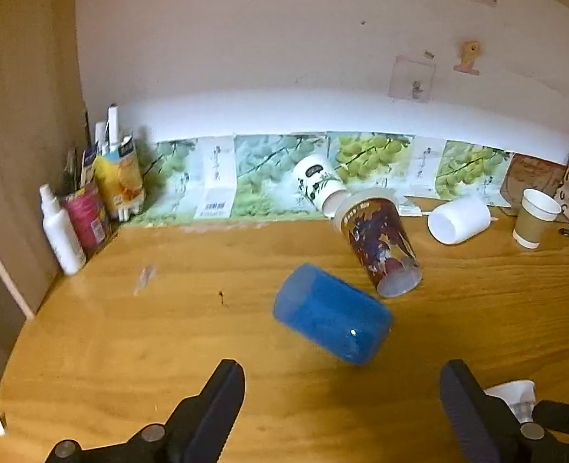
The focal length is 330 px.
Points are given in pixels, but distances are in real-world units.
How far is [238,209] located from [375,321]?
317 millimetres

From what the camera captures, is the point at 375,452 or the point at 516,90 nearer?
the point at 375,452

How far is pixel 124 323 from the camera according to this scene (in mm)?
349

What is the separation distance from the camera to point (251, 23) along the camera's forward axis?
0.43m

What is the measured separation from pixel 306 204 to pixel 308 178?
53 mm

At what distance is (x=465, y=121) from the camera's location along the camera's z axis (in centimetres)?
50.8

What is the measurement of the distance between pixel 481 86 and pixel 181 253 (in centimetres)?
55.3

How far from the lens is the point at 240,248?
0.45 metres

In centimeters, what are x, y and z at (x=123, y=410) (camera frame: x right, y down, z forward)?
(-16.4, 16.1, 26.1)

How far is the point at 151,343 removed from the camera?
0.33 meters

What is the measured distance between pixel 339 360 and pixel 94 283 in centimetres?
34.1

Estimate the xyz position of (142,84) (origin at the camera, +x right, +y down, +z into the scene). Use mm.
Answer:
(-240, -246, 478)

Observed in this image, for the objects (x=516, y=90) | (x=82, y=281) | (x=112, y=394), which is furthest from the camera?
(x=516, y=90)

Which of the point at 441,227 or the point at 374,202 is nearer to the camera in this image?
the point at 374,202

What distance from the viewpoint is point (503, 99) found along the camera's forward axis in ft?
1.56

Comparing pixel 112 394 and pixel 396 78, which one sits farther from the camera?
pixel 396 78

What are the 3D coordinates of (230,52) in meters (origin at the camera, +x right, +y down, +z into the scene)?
(-0.091, -0.276, 0.458)

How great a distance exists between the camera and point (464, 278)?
392 millimetres

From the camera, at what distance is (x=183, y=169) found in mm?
569

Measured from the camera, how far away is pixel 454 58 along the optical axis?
1.459ft

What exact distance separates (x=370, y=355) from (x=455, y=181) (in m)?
0.44

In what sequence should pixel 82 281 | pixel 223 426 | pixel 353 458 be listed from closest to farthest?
pixel 223 426 → pixel 353 458 → pixel 82 281

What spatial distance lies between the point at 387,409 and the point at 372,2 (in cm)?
53.2
